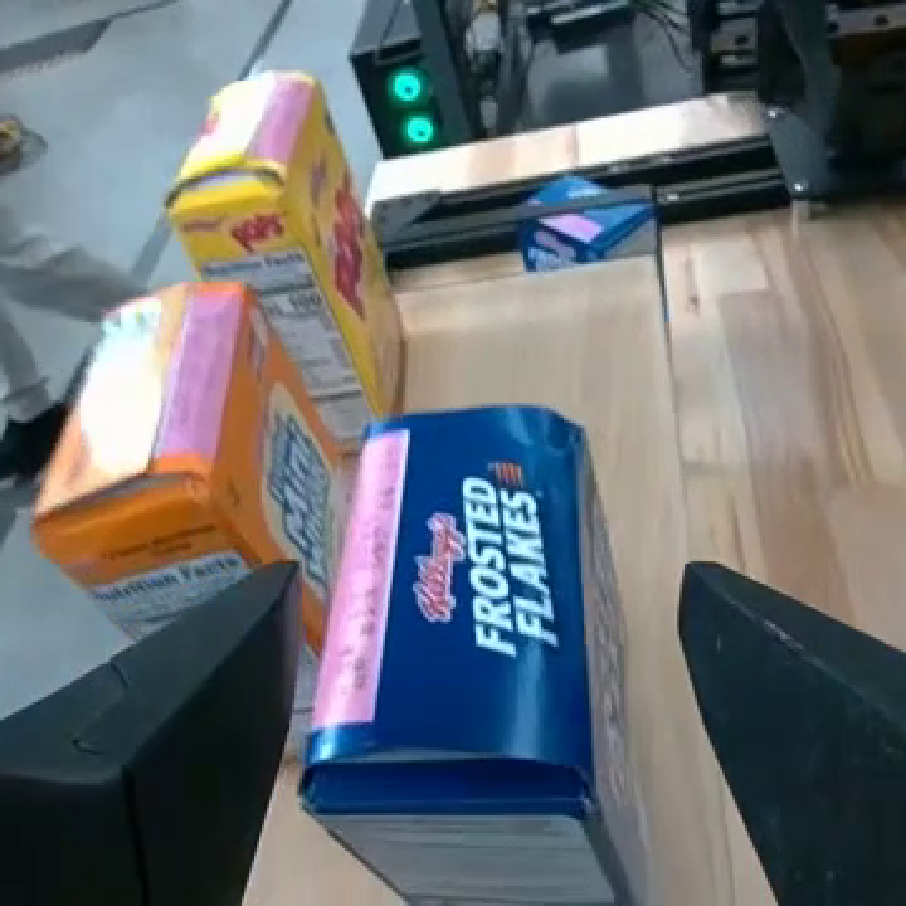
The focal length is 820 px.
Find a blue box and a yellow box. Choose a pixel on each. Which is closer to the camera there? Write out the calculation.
Blue box: pixel (469, 778), depth ~ 10.6 cm
Yellow box: pixel (262, 205), depth ~ 24.1 cm
Comparison: 10.6 < 24.1
Closer to the camera: blue box
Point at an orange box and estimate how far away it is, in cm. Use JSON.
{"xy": [184, 499], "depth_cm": 15.9}
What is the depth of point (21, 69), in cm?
436.1
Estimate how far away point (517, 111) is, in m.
2.36
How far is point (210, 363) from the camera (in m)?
0.18
